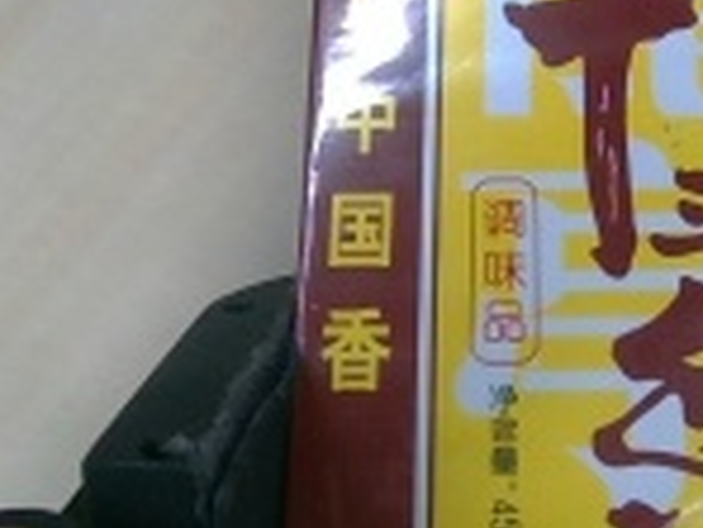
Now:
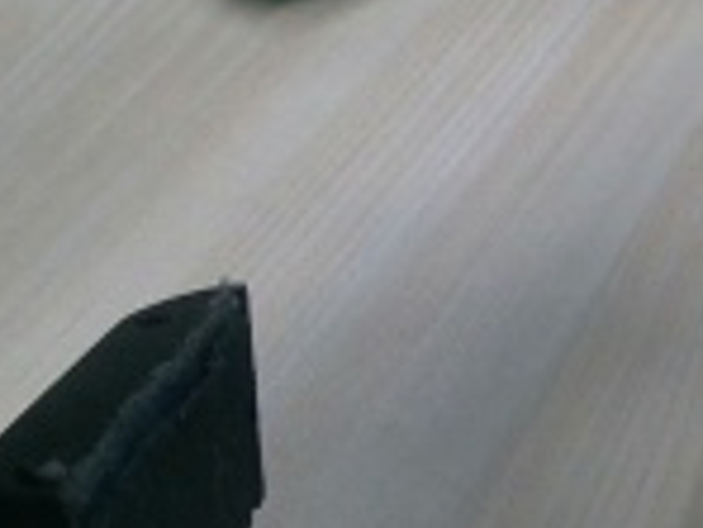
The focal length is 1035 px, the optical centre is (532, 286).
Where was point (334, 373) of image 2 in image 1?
hidden
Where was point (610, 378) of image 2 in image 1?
out of view
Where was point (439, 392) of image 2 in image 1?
out of view
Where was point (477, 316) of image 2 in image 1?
out of view
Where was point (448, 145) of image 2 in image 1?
out of view
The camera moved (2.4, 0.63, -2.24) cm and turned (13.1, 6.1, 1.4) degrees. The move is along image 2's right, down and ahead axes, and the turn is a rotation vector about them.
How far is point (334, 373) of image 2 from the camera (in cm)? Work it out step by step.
Match in image 1: hidden, so can't triangulate
Depth ≈ 15.6 cm
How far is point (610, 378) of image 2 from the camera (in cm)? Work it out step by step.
Match in image 1: out of view, so can't triangulate
Depth ≈ 15.6 cm
